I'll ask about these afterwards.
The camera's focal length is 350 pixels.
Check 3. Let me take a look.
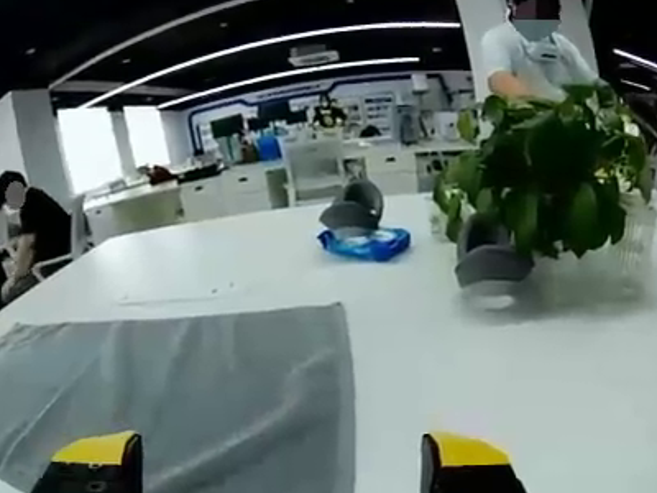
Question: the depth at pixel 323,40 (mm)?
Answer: 5502

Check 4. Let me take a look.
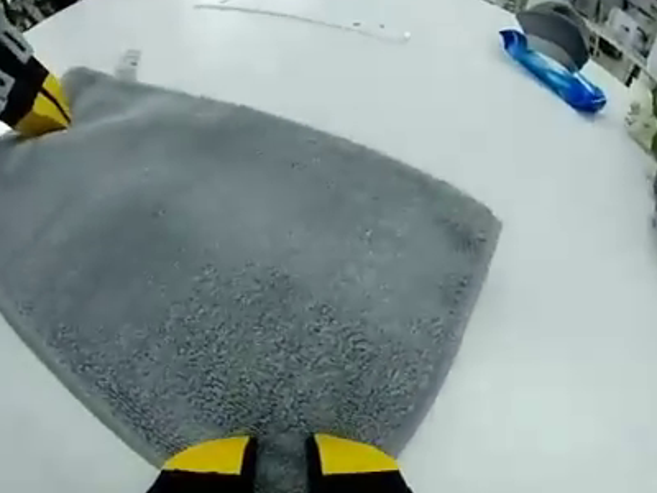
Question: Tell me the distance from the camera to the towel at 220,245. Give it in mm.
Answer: 150

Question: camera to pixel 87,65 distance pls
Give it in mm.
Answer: 279

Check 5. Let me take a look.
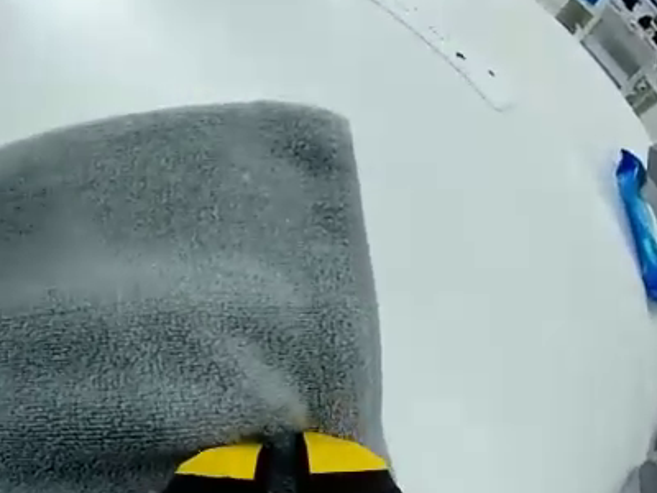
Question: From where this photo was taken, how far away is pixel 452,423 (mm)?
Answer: 138

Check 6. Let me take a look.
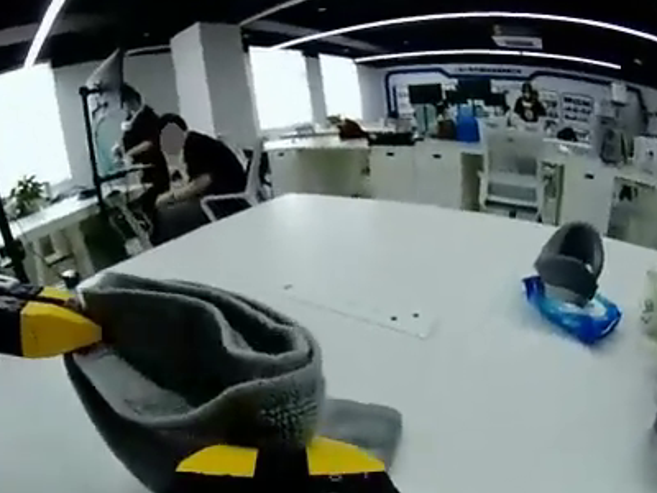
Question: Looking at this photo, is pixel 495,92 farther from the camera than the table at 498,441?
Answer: Yes

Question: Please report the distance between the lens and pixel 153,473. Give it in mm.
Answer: 102

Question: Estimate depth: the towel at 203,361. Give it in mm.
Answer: 125

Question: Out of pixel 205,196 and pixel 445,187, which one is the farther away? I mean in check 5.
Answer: pixel 445,187

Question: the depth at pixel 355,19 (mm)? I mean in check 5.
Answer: 234

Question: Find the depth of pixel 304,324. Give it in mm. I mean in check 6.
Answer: 488

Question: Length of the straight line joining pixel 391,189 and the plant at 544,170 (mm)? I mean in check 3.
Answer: 2390

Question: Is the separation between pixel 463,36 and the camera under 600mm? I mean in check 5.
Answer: Yes

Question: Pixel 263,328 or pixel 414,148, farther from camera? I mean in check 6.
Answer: pixel 414,148

